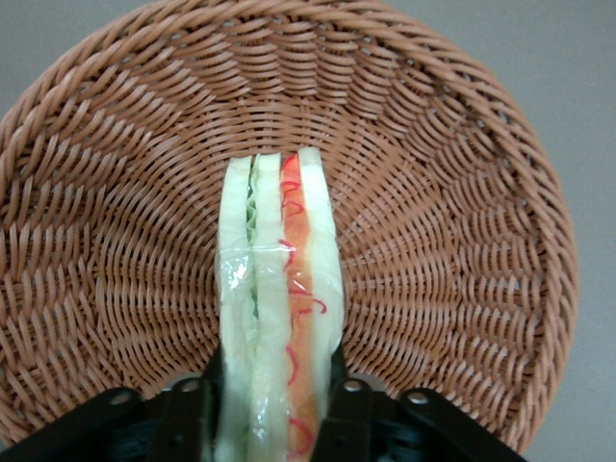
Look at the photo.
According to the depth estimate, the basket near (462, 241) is 21.7 centimeters from the camera.
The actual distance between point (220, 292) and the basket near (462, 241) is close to 14.5 centimeters.
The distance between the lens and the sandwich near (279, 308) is 13.7 centimeters.
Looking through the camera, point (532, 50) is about 22.4 centimeters away.
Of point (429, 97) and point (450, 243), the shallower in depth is point (429, 97).
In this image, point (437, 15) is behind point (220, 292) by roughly 7.7 centimeters.
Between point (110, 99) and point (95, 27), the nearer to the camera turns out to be point (110, 99).
